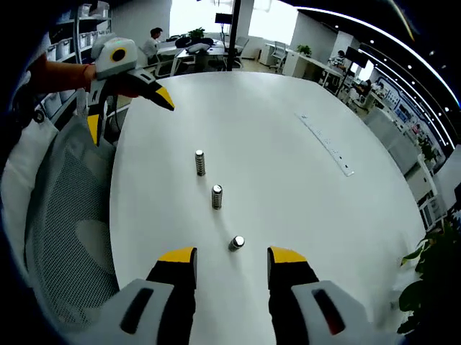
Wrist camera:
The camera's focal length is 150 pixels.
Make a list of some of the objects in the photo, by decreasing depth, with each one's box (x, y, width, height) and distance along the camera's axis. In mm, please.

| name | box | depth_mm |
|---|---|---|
| white office desk | [170, 40, 56, 37] | 742 |
| white power strip | [295, 114, 59, 62] | 371 |
| white office desk | [109, 72, 316, 273] | 313 |
| silver metal cylinder | [195, 150, 10, 26] | 255 |
| silver metal cylinder | [212, 185, 11, 25] | 214 |

